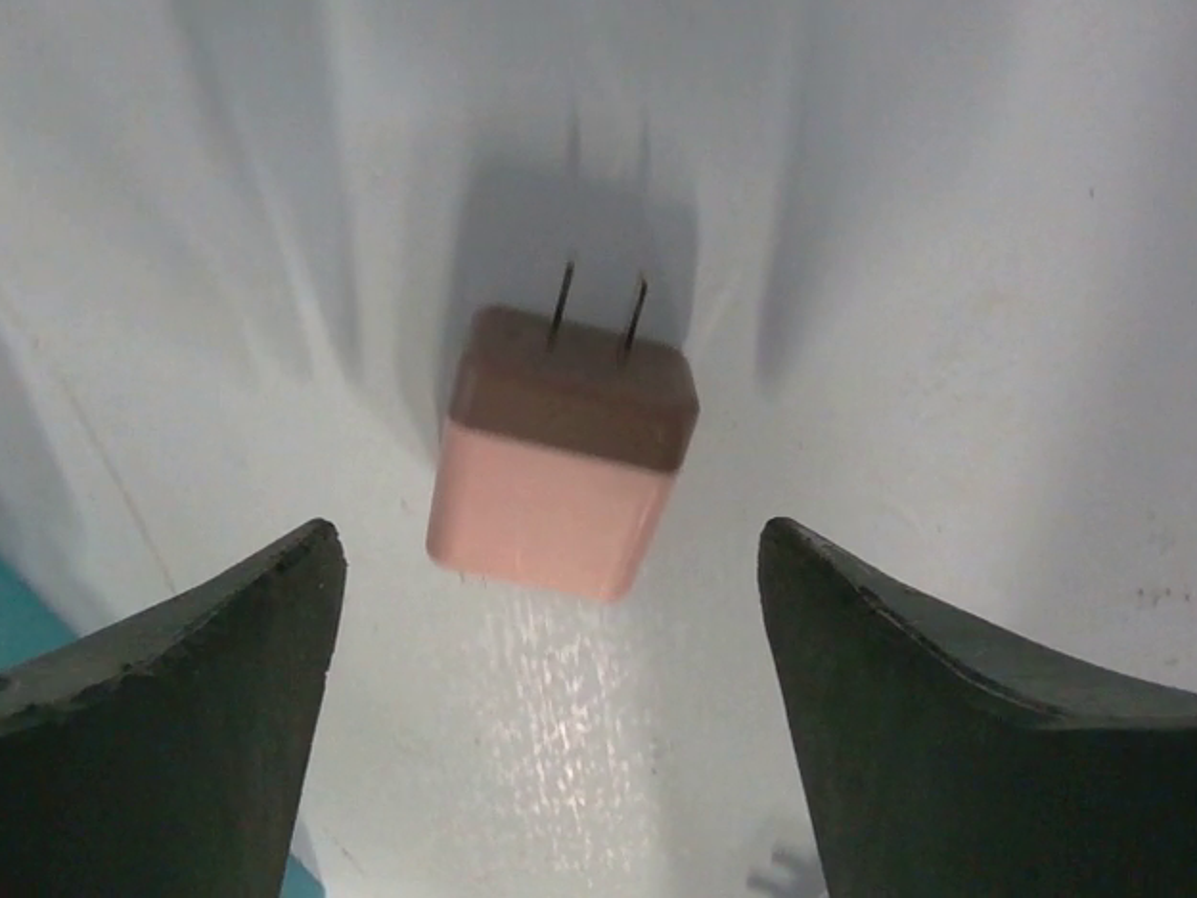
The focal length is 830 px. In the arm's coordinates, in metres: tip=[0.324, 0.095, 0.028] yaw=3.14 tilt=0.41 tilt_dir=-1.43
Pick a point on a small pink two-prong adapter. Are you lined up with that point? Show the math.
Small pink two-prong adapter: at (575, 408)
Spot straight below the gripper: (546, 538)
Offset right in the picture: about 0.005 m
Offset up in the picture: about 0.028 m
Picture right, in the arm's axes = (cos(yaw), sin(yaw)) = (cos(3.14), sin(3.14)) = (-1.000, 0.002)
Picture up, in the arm's axes = (-sin(yaw), cos(yaw)) = (-0.002, -1.000)
Move = offset right * picture right + offset up * picture up = 0.005 * (-1.000, 0.002) + 0.028 * (-0.002, -1.000) = (-0.005, -0.028) m
New position = tip + move = (0.324, 0.095) + (-0.005, -0.028) = (0.319, 0.067) m
Length of the move = sqrt((-0.005)^2 + (-0.028)^2) = 0.028 m
Lined up (within 0.02 m)? 0.028 >= 0.02, so no
